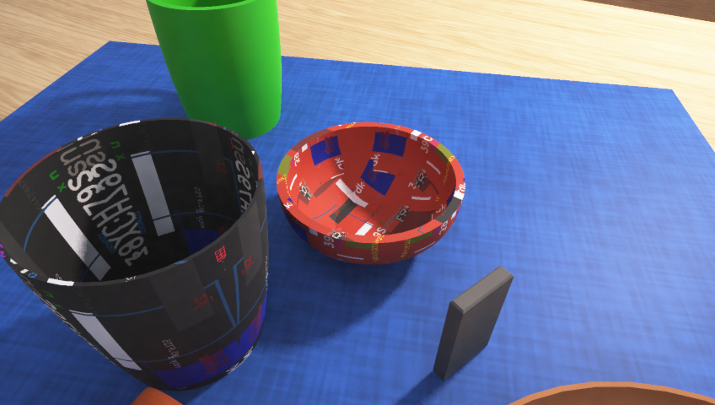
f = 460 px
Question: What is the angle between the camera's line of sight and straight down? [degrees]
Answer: 47

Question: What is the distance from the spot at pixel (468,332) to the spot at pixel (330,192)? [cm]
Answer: 12.8

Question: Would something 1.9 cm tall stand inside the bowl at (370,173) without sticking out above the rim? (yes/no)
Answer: yes

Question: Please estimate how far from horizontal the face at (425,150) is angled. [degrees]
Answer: 85

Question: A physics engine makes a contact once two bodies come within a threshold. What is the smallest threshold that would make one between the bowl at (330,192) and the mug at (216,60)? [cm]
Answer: 6.6

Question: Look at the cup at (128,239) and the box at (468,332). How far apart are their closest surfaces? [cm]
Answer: 7.3

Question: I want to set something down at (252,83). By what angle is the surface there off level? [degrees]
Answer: 87

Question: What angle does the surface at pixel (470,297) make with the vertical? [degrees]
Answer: 90

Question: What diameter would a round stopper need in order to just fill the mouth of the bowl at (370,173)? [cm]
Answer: 9.0

